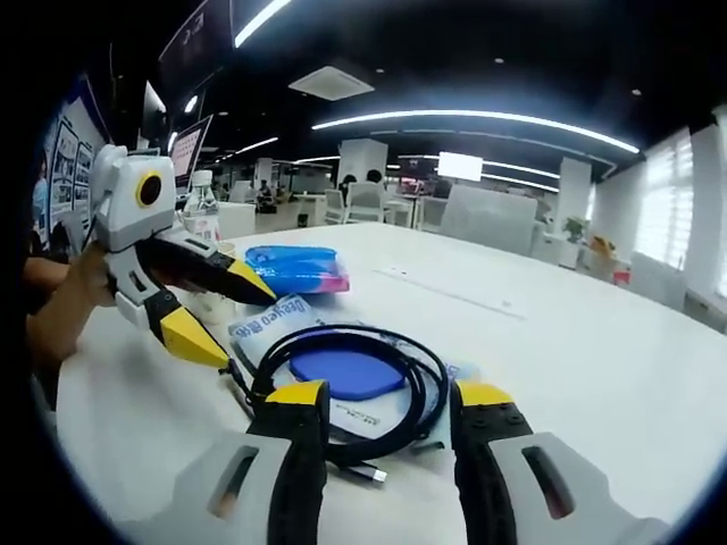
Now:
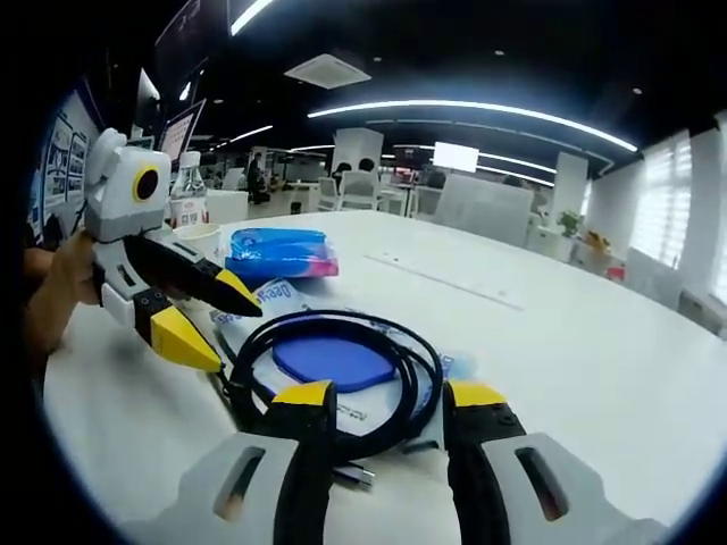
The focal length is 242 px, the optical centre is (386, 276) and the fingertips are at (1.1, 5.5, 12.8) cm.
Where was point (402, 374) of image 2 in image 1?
[411, 382]
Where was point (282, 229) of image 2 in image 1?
[294, 247]
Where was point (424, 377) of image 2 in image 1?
[431, 386]
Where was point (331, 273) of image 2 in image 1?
[342, 288]
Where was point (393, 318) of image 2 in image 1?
[402, 331]
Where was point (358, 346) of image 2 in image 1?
[370, 358]
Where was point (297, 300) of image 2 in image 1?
[311, 315]
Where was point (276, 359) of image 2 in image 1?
[293, 370]
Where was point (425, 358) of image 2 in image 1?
[432, 368]
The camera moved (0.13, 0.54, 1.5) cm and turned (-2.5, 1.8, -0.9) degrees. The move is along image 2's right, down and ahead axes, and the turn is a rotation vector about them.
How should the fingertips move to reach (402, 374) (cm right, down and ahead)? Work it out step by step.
Same point in image 1: (411, 382)
Lens distortion: small
Without the rotation = (411, 382) rotated by (2.5, -1.8, 0.9) degrees = (401, 370)
Shift in y = 370 - 374 = -4 px, too small to triangulate
Estimated depth: about 16.2 cm
Right of the camera: about 1.1 cm
Down from the camera: about 7.0 cm
Offset = (right, down, depth) - fingertips = (1.1, 7.0, 16.2) - (1.1, 5.5, 12.8) = (0.0, 1.5, 3.4) cm
Would closing now pinch that exact spot? no
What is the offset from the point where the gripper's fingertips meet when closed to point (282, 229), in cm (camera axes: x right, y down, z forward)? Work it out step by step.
Same point in image 1: (294, 247)
Lens distortion: small
Without the rotation = (294, 247) rotated by (2.5, -1.8, 0.9) degrees = (285, 234)
Shift in y = 234 - 229 = 5 px, too small to triangulate
Estimated depth: about 29.1 cm
Right of the camera: about -13.6 cm
Down from the camera: about -6.1 cm
Offset = (right, down, depth) - fingertips = (-13.6, -6.1, 29.1) - (1.1, 5.5, 12.8) = (-14.7, -11.6, 16.3) cm
Would closing now pinch that exact spot? no
